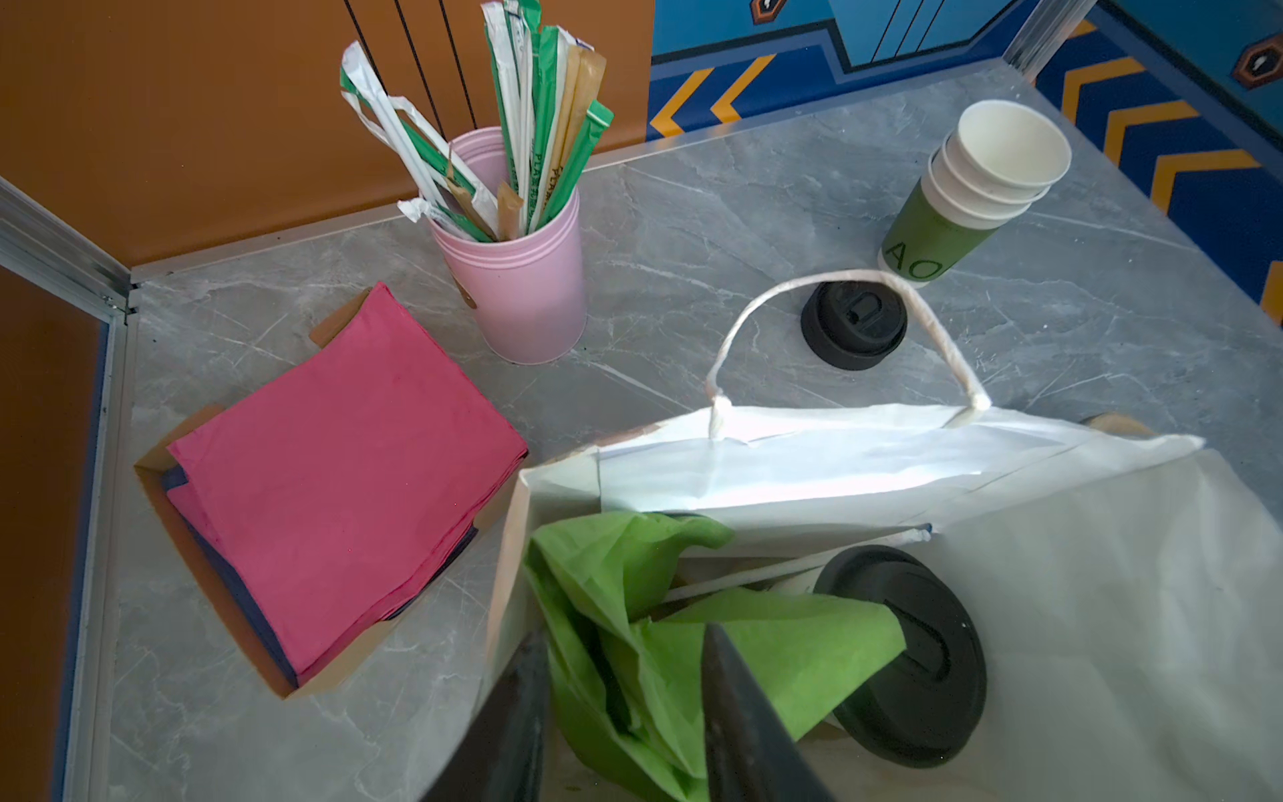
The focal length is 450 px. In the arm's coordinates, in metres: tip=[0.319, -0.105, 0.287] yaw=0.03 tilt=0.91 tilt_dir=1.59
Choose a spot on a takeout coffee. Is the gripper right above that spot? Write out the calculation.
Takeout coffee: at (910, 653)
Spot straight below the gripper: (612, 629)
Error right in the image ~ 0.133 m
Error up in the image ~ -0.007 m
Image right, in the arm's axes = (cos(yaw), sin(yaw)) = (cos(0.03), sin(0.03)) = (1.000, 0.030)
Image up, in the arm's axes = (-sin(yaw), cos(yaw)) = (-0.030, 1.000)
Move = error right * image right + error up * image up = 0.133 * (1.000, 0.030) + (-0.007) * (-0.030, 1.000) = (0.133, -0.003) m
New position = tip + move = (0.319, -0.105) + (0.133, -0.003) = (0.452, -0.108) m
Length of the move = sqrt(0.133**2 + (-0.003)**2) = 0.133 m
Lined up (within 0.02 m)? 0.133 >= 0.02, so no
